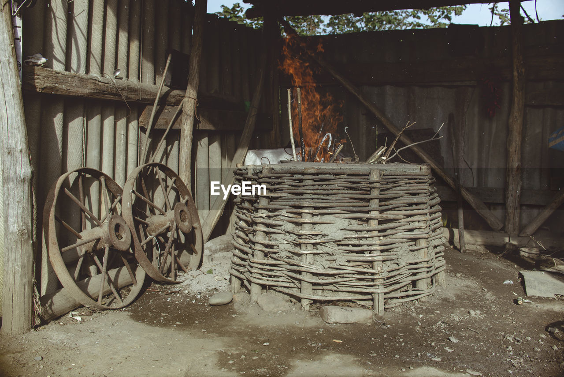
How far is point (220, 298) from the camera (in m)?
4.13
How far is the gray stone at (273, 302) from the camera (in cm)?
391.8
